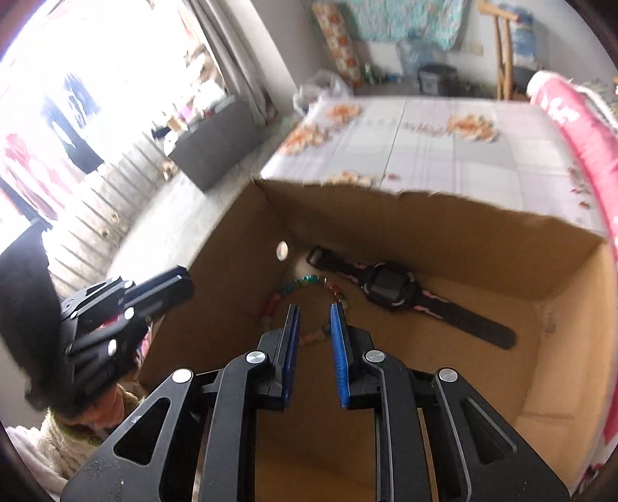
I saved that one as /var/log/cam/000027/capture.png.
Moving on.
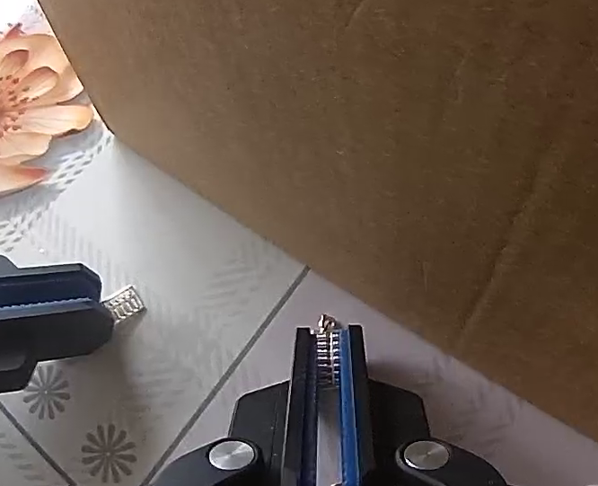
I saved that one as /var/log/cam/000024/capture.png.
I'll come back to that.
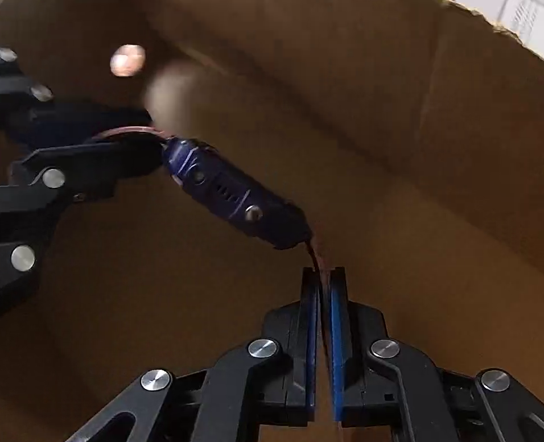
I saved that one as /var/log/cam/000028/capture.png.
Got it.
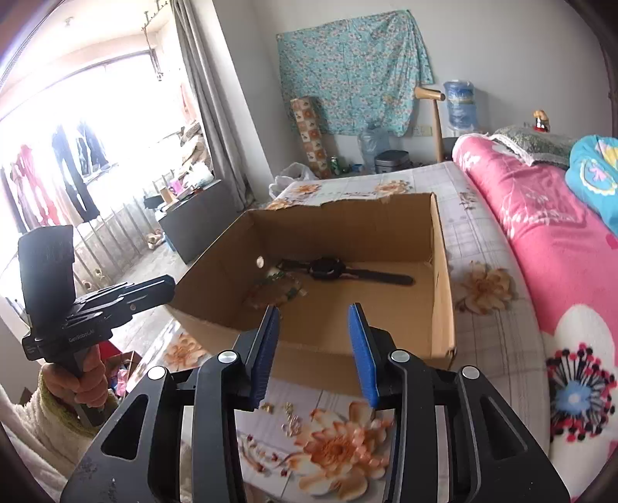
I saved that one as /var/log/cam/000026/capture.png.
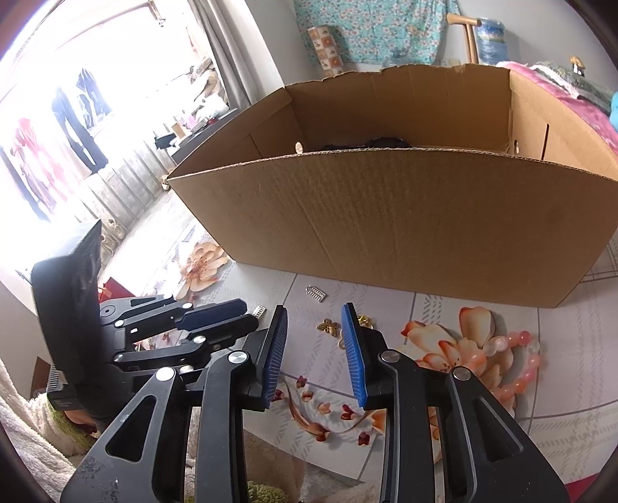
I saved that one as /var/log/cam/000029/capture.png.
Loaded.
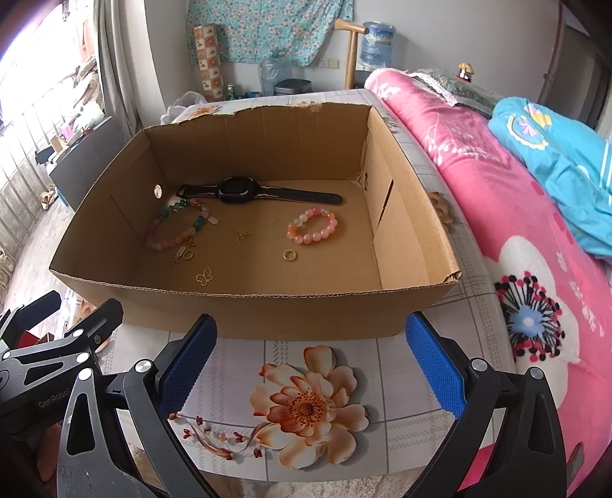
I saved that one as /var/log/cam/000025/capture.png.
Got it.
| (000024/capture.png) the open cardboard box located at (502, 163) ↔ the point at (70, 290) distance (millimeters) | 111 |
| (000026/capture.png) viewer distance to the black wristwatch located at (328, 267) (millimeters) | 367 |
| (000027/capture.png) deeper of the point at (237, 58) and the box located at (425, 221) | point at (237, 58) |
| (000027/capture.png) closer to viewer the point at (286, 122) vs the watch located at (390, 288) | watch located at (390, 288) |
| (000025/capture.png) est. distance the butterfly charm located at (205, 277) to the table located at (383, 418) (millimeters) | 217 |
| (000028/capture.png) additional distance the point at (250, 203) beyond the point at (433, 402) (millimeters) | 55 |
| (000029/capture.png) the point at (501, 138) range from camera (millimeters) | 198 |
